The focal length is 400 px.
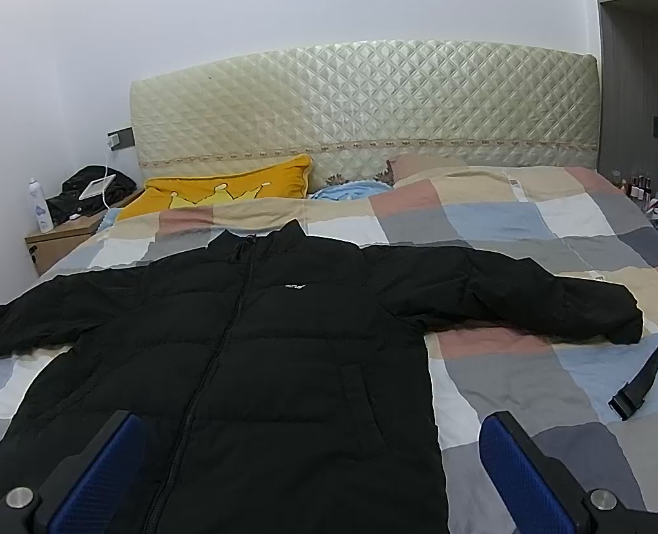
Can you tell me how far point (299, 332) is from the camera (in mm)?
569

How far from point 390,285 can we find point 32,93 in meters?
1.707

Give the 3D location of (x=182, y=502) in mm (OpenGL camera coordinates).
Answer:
(-140, -224, -313)

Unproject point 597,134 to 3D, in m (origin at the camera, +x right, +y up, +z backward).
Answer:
(0.992, 0.507, -1.168)

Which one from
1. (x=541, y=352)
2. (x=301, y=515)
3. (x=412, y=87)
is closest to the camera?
(x=301, y=515)

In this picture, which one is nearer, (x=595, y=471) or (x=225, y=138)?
(x=595, y=471)

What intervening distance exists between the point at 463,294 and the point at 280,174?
813 millimetres

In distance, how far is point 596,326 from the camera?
0.520 m

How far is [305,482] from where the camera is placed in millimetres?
331

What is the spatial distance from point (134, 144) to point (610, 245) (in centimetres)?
175.1

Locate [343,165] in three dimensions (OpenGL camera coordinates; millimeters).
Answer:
(50, 351, -1351)

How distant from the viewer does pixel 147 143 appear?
4.567 feet

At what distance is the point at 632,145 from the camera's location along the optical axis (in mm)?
1170

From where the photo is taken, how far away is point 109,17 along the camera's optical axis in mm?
1242

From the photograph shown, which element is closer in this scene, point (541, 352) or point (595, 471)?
point (595, 471)

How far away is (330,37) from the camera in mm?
1239

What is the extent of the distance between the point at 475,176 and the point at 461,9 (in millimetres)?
667

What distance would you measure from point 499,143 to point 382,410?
3.702 ft

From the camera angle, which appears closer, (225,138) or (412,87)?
(412,87)

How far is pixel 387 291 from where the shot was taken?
645 millimetres

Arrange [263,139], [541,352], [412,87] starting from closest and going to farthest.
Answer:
[541,352] < [412,87] < [263,139]

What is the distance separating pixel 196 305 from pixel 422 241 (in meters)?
0.522

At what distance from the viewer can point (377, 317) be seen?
59.1cm
